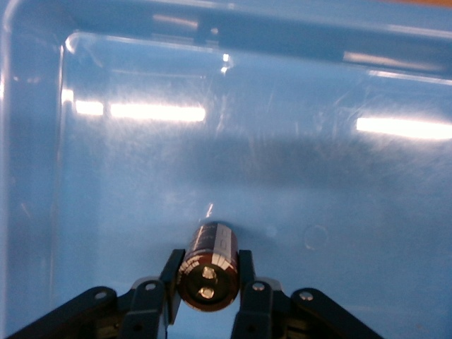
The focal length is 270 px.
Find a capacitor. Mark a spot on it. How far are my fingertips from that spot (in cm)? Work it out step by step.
Where the fingertips would meet: at (211, 276), depth ≈ 16.4 cm
Capacitor: at (207, 279), depth ≈ 13.1 cm
Forward = object depth - fingertip depth = 13.1 - 16.4 = -3.3 cm
Right of the fingertips ≈ 0.1 cm
Down from the fingertips ≈ -1.1 cm
Total distance = sqrt(forward^2 + right^2 + down^2) = sqrt((-3.3)^2 + 0.1^2 + (-1.1)^2) = 3.5 cm
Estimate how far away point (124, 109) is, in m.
0.168
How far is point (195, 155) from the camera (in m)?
0.171
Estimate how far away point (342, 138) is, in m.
0.169
